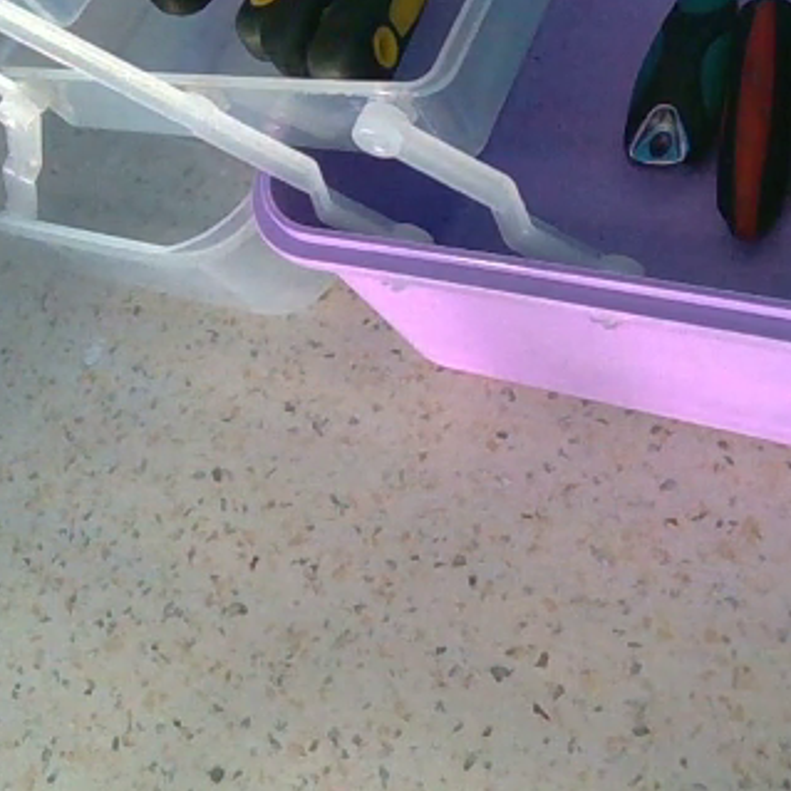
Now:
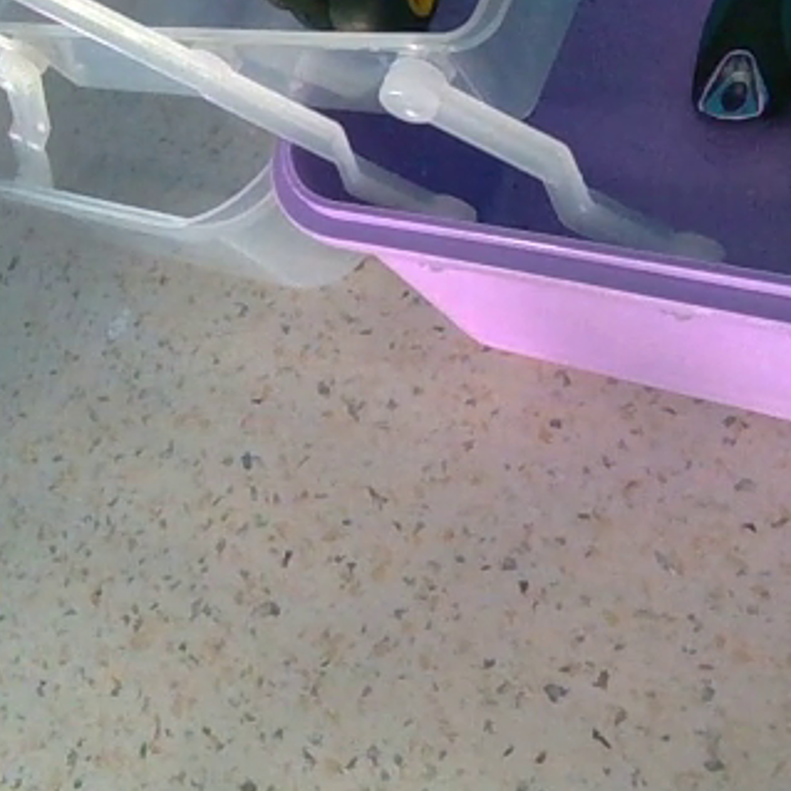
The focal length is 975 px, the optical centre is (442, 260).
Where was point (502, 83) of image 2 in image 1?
[457, 124]
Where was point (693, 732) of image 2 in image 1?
[622, 703]
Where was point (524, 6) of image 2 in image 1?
[476, 60]
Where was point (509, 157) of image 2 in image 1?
[463, 188]
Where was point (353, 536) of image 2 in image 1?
[316, 540]
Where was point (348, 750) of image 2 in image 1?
[310, 733]
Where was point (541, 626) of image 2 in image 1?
[488, 614]
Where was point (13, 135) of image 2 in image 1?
[6, 169]
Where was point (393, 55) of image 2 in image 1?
[363, 100]
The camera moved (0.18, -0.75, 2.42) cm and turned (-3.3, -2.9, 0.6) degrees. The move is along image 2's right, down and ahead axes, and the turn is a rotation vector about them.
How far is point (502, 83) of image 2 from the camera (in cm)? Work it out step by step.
Same point in image 1: (457, 124)
Lens distortion: small
Corrected for the turn = (457, 124) rotated by (3.3, 2.9, -0.6) degrees = (505, 65)
Parallax in y = 65 - 83 = -18 px
Pixels from centre = 65 - 260 = -195 px
Depth = (focal length * move down - pixels from centre * move ahead) / parallax = (975 * (-0.75) - (-195) * 2.42) / (-18) = (-731.25 - (-471.9)) / (-18) = -259.35 / (-18) = 14.4 cm
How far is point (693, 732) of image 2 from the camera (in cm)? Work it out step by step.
Same point in image 1: (622, 703)
Lens distortion: small
Corrected for the turn = (622, 703) rotated by (3.3, 2.9, -0.6) degrees = (673, 639)
Parallax in y = 639 - 732 = -93 px
Pixels from centre = 639 - 260 = 379 px
Depth = (focal length * move down - pixels from centre * move ahead) / parallax = (975 * (-0.75) - 379 * 2.42) / (-93) = (-731.25 - 917.18) / (-93) = -1648.43 / (-93) = 17.7 cm
